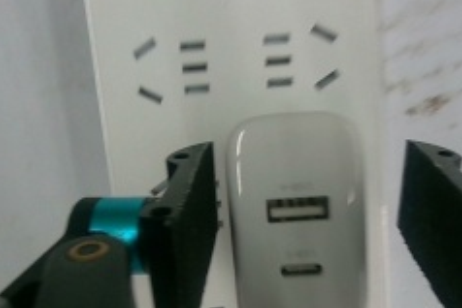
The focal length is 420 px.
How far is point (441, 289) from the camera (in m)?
0.094
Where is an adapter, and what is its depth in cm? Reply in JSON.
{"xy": [294, 154], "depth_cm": 11.8}
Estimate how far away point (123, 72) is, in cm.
12.2
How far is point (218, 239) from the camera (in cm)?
13.2
